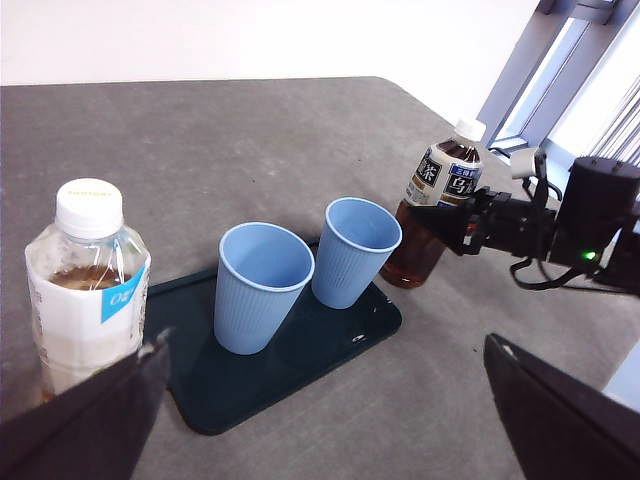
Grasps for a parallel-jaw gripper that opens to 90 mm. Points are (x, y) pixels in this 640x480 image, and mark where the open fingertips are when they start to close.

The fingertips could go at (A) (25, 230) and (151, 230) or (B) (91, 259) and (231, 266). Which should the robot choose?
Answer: A

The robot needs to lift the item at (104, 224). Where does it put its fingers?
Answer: [[9, 240], [162, 247]]

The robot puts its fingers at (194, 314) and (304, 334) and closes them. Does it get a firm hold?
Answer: No

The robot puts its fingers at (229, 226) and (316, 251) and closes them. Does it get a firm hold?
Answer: No

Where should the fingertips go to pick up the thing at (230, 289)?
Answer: [[212, 259], [308, 290]]

